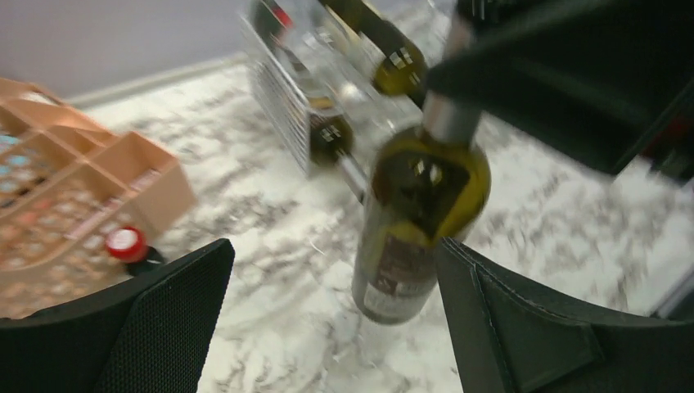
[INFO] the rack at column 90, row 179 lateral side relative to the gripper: Left.
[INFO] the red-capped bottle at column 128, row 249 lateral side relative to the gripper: Left.
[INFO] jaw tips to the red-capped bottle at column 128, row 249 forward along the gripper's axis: 115 mm.
